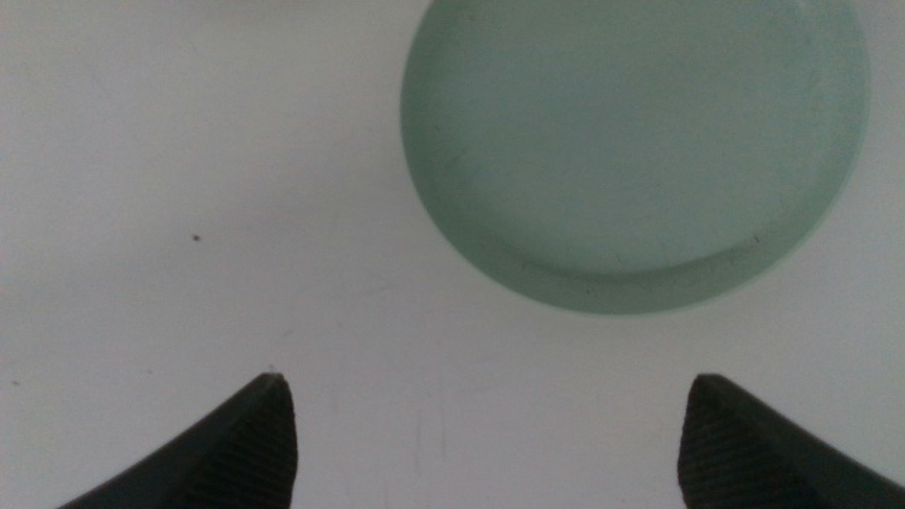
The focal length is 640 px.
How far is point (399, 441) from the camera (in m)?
0.276
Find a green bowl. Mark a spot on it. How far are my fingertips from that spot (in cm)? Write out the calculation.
Where the fingertips would meet: pixel (482, 430), depth ≈ 11.9 cm
Green bowl: pixel (638, 149), depth ≈ 27.2 cm
Ahead = object depth - fingertip depth = 27.2 - 11.9 = 15.3 cm
Right of the fingertips ≈ 7.6 cm
Down from the fingertips ≈ -7.8 cm
Total distance = sqrt(ahead^2 + right^2 + down^2) = sqrt(15.3^2 + 7.6^2 + (-7.8)^2) = 18.8 cm
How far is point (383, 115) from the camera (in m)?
0.297
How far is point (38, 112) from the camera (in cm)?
32.9
